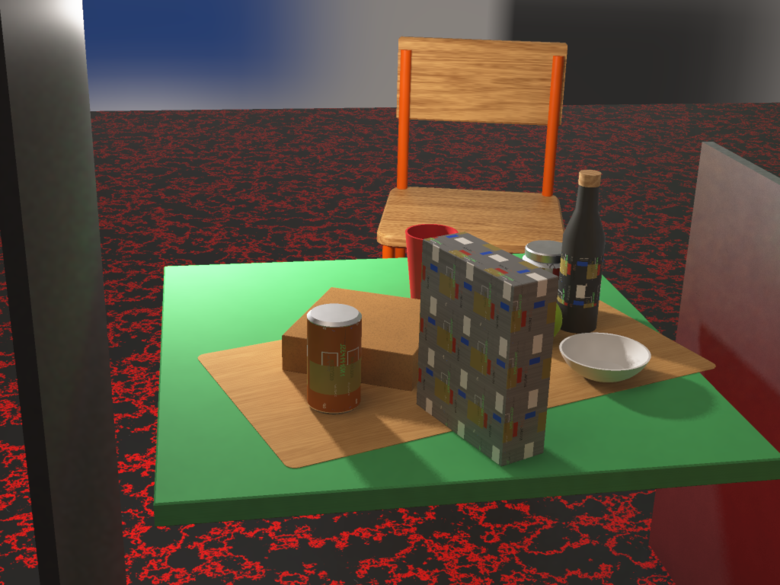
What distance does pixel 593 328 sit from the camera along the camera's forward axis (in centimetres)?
158.0

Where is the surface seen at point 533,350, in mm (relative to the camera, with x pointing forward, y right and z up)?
(1186, 156, -63)

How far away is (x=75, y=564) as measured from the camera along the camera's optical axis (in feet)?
4.184

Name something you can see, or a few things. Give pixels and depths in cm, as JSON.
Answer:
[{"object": "bowl", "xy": [604, 356], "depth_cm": 148.2}, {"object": "box", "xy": [486, 345], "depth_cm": 120.2}]

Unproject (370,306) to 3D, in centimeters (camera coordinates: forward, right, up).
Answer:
(151.4, -2.7, -2.0)

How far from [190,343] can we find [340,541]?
0.807 m

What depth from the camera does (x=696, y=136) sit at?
5506 mm

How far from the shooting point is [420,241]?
1.607 meters

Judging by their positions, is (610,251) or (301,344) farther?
(610,251)

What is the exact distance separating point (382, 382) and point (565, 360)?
9.60 inches

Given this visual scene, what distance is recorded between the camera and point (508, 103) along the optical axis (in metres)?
2.764

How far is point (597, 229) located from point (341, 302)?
0.372 m

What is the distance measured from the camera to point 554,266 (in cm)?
159.7

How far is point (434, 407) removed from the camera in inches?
51.91

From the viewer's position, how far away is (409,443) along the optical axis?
126.5 cm

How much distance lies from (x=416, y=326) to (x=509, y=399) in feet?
0.946

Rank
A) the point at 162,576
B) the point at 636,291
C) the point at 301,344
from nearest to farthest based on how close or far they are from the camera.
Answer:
the point at 301,344, the point at 162,576, the point at 636,291

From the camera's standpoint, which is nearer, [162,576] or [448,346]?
[448,346]
